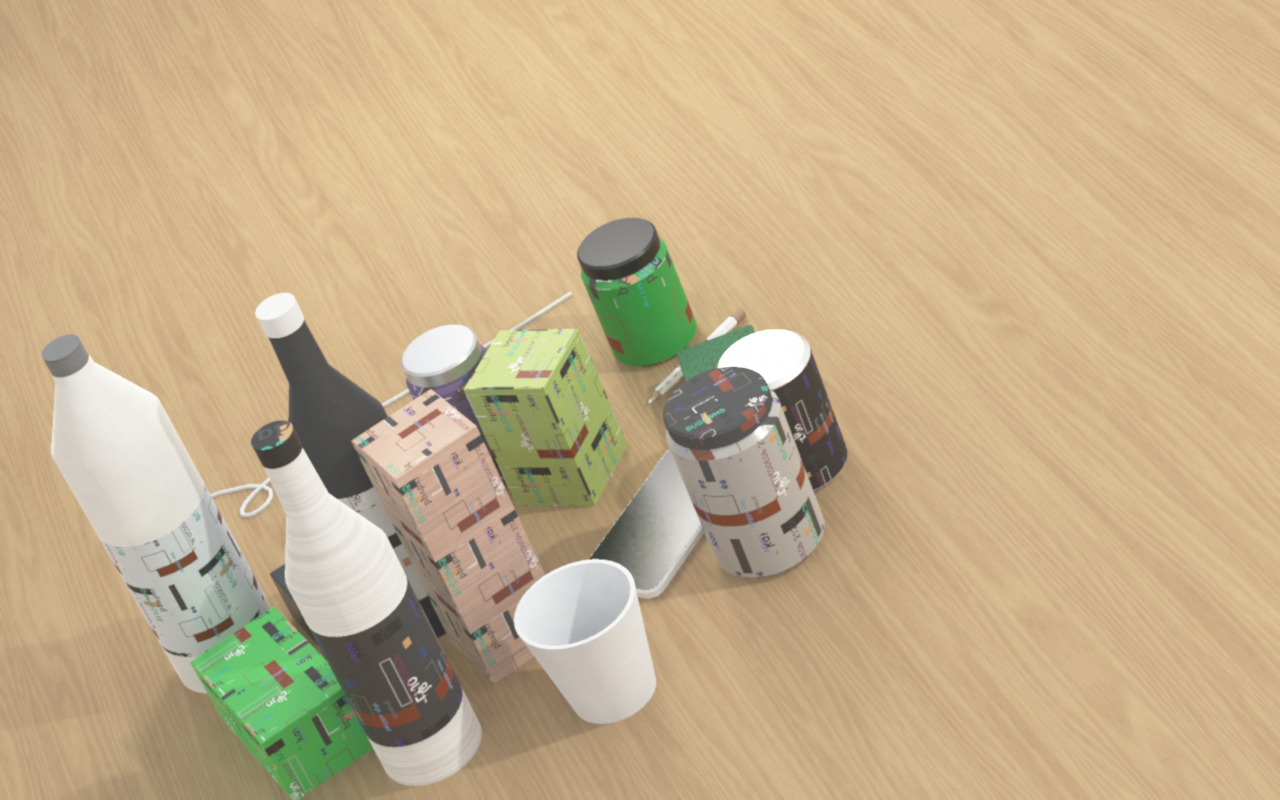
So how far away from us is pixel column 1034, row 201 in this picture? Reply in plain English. Pixel column 1034, row 201 appears at a camera distance of 2.37 m.
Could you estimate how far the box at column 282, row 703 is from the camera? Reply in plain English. The z-distance from the camera to the box at column 282, row 703 is 2.08 m.
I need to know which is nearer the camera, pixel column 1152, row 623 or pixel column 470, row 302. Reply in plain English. Out of pixel column 1152, row 623 and pixel column 470, row 302, closest to the camera is pixel column 1152, row 623.
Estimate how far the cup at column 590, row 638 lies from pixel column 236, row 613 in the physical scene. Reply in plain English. The distance separating pixel column 236, row 613 and the cup at column 590, row 638 is roughly 0.34 m.
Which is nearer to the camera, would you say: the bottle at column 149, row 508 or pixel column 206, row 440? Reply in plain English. The bottle at column 149, row 508 and pixel column 206, row 440 differ in depth, and the closer of them is the bottle at column 149, row 508.
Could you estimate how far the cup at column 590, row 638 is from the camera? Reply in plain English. The camera is separated from the cup at column 590, row 638 by 1.98 m.
